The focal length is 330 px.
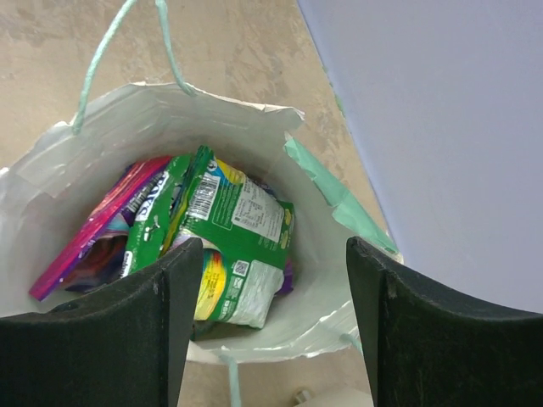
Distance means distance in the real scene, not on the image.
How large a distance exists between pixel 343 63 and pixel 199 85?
0.757 ft

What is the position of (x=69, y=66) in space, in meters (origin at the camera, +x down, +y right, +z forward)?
(-0.168, -0.246, 0.390)

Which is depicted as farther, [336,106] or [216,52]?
[336,106]

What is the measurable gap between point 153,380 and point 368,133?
505 mm

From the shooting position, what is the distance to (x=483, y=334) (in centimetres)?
5.1

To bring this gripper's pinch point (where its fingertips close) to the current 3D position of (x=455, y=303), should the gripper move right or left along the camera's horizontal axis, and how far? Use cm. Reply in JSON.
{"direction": "right", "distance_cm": 4.2}

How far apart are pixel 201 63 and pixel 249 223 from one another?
285 mm

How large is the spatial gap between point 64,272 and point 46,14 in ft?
1.140

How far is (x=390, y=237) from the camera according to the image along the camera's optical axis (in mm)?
552

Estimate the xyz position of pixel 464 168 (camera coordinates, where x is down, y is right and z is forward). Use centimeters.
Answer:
(-5.0, 23.7, 41.8)

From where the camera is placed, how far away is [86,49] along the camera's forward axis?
0.400 meters

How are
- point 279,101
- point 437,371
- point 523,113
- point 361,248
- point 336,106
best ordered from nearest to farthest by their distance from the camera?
1. point 437,371
2. point 361,248
3. point 523,113
4. point 279,101
5. point 336,106

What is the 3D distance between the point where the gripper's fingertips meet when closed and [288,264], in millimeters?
220

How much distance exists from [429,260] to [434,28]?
1.065 ft

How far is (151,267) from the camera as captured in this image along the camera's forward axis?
10.7cm

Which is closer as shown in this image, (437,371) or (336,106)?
(437,371)

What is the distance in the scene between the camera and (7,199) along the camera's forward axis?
175 millimetres

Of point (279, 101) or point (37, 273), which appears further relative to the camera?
point (279, 101)

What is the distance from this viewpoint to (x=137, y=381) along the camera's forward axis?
8.0cm

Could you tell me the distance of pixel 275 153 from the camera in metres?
0.283

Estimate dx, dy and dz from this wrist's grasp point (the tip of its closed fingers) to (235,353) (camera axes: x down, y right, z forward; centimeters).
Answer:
(6.5, -2.2, 3.6)

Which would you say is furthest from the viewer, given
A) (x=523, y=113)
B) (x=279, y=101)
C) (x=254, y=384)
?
(x=279, y=101)

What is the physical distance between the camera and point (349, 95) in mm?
537

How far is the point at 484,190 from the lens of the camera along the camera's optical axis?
407 mm

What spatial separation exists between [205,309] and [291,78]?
1.257ft

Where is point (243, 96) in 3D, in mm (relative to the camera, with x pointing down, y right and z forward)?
(-159, -49, 473)

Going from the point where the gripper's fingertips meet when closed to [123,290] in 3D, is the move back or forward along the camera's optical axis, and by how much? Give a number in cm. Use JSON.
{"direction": "back", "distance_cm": 6.2}
